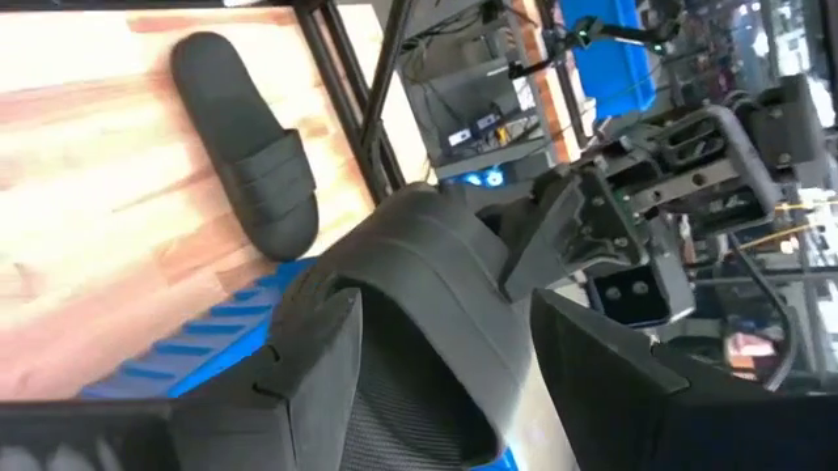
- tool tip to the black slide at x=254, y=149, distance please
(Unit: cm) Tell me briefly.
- About 41.8 centimeters straight-line.
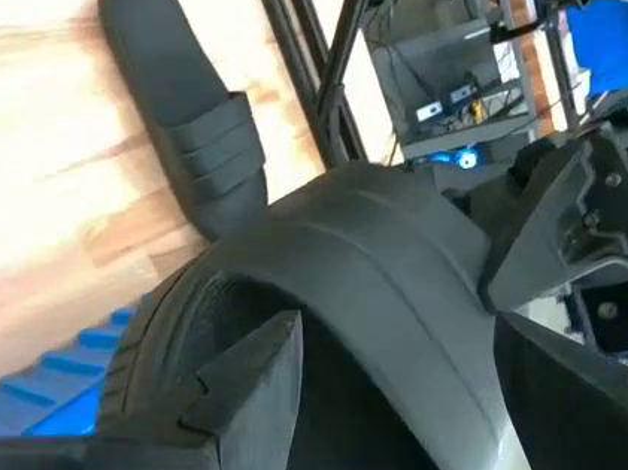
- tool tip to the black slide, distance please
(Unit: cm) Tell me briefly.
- About 39.0 centimeters straight-line.
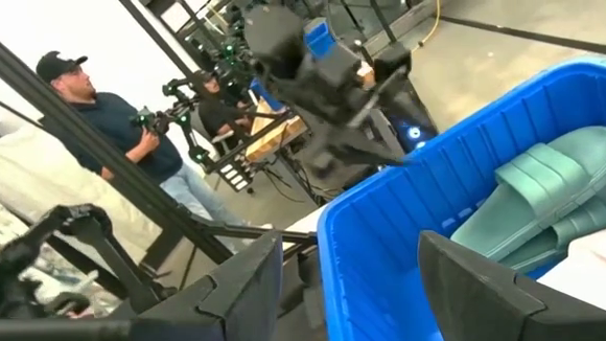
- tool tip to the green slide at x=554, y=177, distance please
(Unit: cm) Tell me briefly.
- About 42.5 centimeters straight-line.
